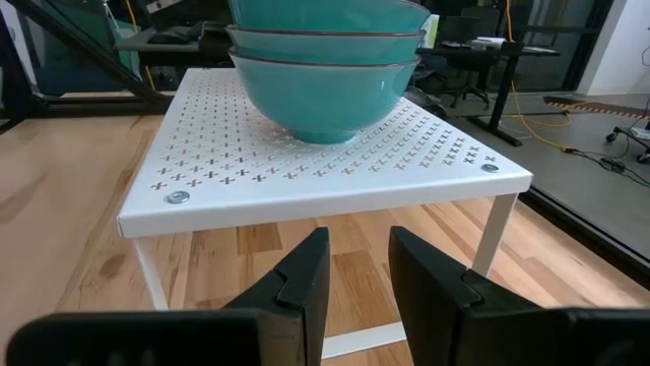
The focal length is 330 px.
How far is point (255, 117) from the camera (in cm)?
26.1
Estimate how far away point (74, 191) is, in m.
0.403
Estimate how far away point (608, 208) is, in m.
2.060
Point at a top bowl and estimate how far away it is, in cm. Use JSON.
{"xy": [310, 15], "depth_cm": 15.3}
